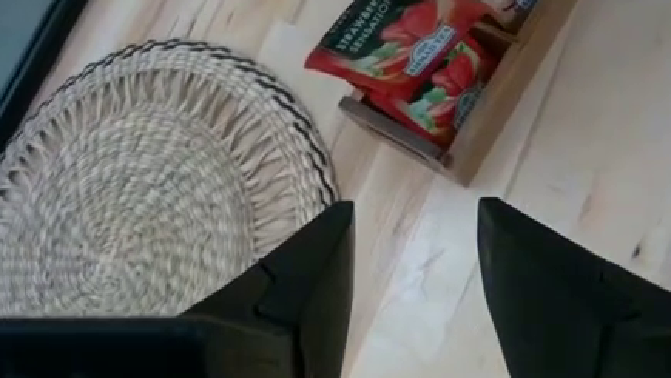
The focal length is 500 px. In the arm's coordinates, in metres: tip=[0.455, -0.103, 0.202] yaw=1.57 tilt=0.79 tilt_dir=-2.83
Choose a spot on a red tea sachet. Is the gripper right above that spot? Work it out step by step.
Red tea sachet: pixel (421, 64)
Spot straight below the gripper: (496, 294)
Error right in the picture ~ -0.022 m
Error up in the picture ~ 0.112 m
Picture right, in the arm's axes = (cos(yaw), sin(yaw)) = (cos(1.57), sin(1.57)) = (0.001, 1.000)
Picture up, in the arm's axes = (-sin(yaw), cos(yaw)) = (-1.000, 0.001)
Move = error right * picture right + error up * picture up = -0.022 * (0.001, 1.000) + 0.112 * (-1.000, 0.001) = (-0.112, -0.022) m
New position = tip + move = (0.455, -0.103) + (-0.112, -0.022) = (0.343, -0.125) m
Distance to move = sqrt((-0.112)**2 + (-0.022)**2) = 0.114 m
Lined up (within 0.02 m)? 0.114 >= 0.02, so no
